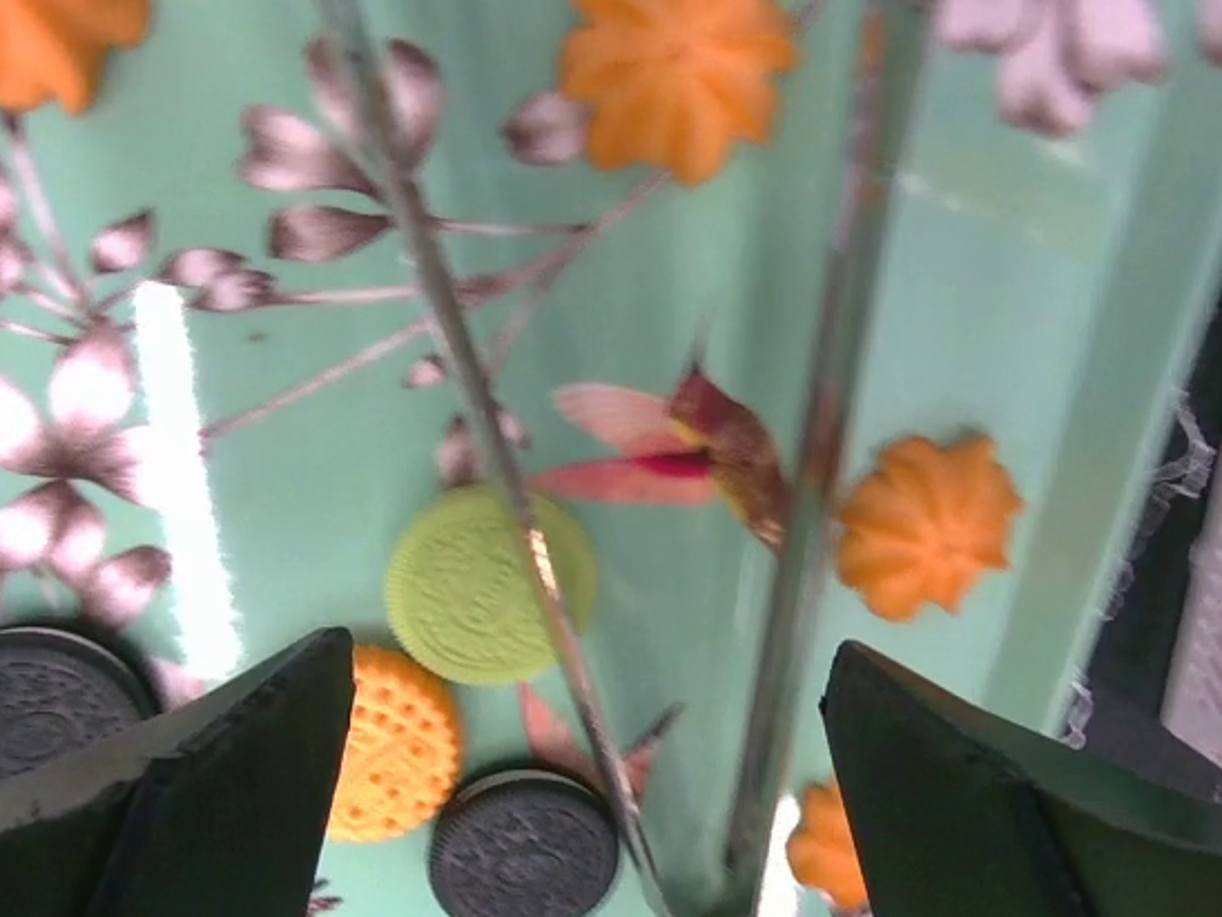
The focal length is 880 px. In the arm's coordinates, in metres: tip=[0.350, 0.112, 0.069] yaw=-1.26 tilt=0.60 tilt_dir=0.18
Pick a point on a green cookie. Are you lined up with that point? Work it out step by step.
Green cookie: at (460, 585)
Going straight down, the gripper lands at: (565, 586)
Gap right in the image ≈ -0.022 m
Gap up in the image ≈ 0.002 m
Image right, in the arm's axes = (cos(yaw), sin(yaw)) = (cos(-1.26), sin(-1.26)) = (0.306, -0.952)
Image up, in the arm's axes = (-sin(yaw), cos(yaw)) = (0.952, 0.306)
Move = gap right × image right + gap up × image up = -0.022 × (0.306, -0.952) + 0.002 × (0.952, 0.306) = (-0.005, 0.022) m
Target = tip + move = (0.350, 0.112) + (-0.005, 0.022) = (0.345, 0.134) m
Distance to move = √((-0.005)² + 0.022²) = 0.023 m
Lined up (within 0.02 m)? 0.023 ≥ 0.02, so no
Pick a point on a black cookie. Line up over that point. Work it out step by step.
Black cookie: at (520, 848)
Going straight down, the gripper lands at: (565, 586)
Gap right in the image ≈ -0.011 m
Gap up in the image ≈ -0.064 m
Image right, in the arm's axes = (cos(yaw), sin(yaw)) = (cos(-1.26), sin(-1.26)) = (0.306, -0.952)
Image up, in the arm's axes = (-sin(yaw), cos(yaw)) = (0.952, 0.306)
Move = gap right × image right + gap up × image up = -0.011 × (0.306, -0.952) + (-0.064) × (0.952, 0.306) = (-0.064, -0.009) m
Target = tip + move = (0.350, 0.112) + (-0.064, -0.009) = (0.286, 0.103) m
Distance to move = √((-0.064)² + (-0.009)²) = 0.065 m
Lined up before moving (within 0.02 m)? 0.065 ≥ 0.02, so no
